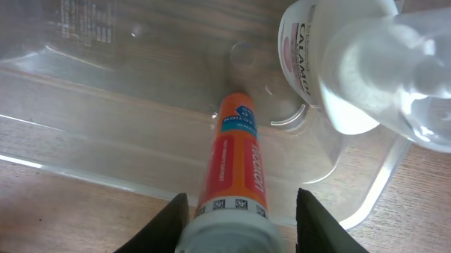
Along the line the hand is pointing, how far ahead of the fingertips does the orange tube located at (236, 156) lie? Projected onto the approach axis, the distance from the fingertips to the orange tube located at (236, 156) comes to 1.3cm.
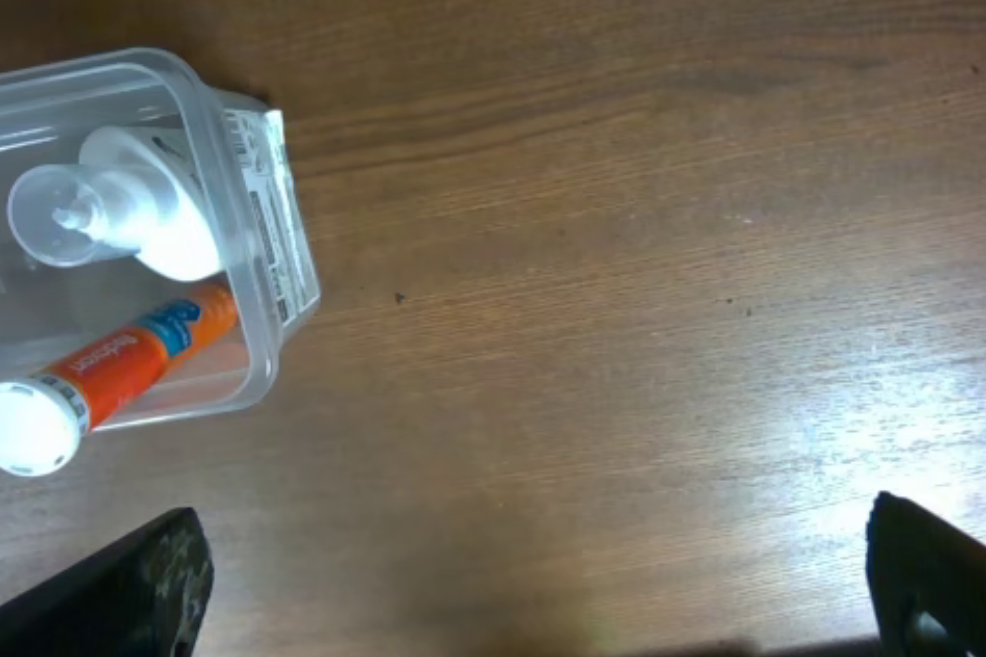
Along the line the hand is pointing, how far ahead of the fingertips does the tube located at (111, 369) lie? Projected onto the approach axis, the distance from the fingertips to the tube located at (111, 369) comes to 14.0cm.
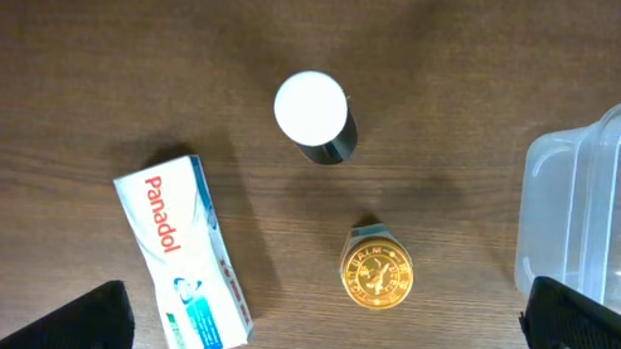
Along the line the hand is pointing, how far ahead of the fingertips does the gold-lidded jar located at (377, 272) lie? Projected onto the approach axis, the distance from the fingertips to the gold-lidded jar located at (377, 272) comes to 10.3cm.
